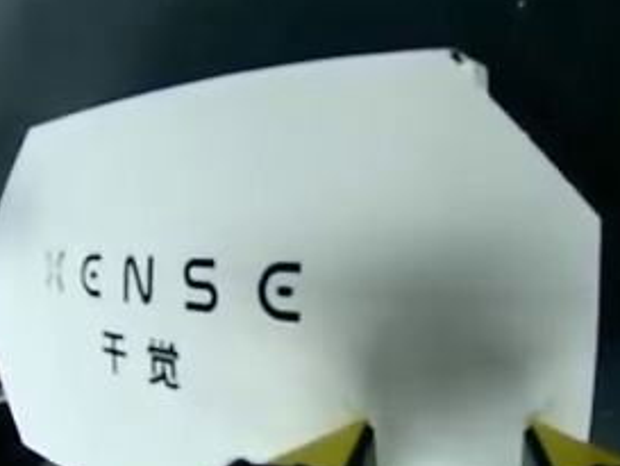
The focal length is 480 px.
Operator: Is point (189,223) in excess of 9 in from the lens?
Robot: no
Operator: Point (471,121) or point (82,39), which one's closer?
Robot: point (471,121)
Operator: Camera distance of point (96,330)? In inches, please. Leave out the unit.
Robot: 6.6
